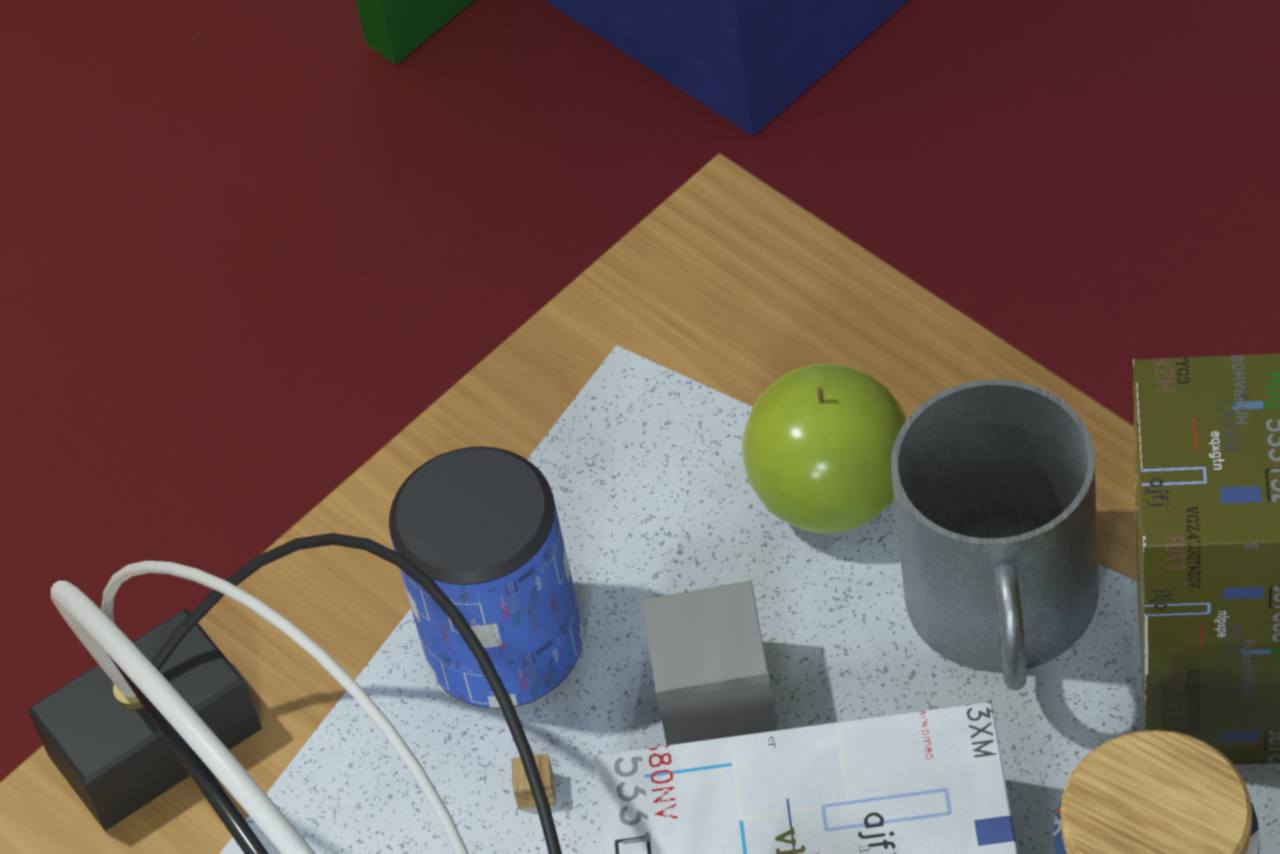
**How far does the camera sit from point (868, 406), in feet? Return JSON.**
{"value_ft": 5.8}

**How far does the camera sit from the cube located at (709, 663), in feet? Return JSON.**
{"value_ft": 5.6}

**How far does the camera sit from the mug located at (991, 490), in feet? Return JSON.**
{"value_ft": 5.9}

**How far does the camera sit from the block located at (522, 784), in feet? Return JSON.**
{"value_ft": 5.7}

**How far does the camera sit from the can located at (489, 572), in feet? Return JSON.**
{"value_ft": 5.5}

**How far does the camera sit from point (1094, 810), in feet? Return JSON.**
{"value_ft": 5.1}

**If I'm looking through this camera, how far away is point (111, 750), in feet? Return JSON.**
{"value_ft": 5.7}

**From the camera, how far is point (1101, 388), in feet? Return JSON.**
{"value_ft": 8.9}

